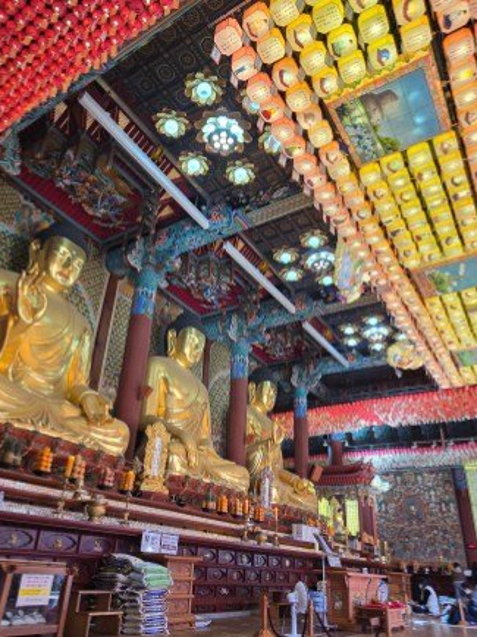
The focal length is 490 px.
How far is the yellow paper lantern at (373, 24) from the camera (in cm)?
416.8
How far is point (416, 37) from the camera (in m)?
4.15
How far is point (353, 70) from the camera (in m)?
4.45
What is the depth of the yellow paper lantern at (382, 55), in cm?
430.9
